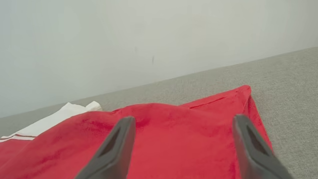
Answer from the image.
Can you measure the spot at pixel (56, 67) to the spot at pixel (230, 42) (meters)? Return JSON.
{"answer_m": 0.455}
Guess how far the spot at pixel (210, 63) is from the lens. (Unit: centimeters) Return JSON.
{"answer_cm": 62.4}
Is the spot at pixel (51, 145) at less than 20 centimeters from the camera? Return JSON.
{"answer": false}
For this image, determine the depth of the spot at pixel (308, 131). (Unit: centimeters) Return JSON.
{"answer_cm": 22.9}
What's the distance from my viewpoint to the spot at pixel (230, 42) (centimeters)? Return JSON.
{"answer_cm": 59.8}
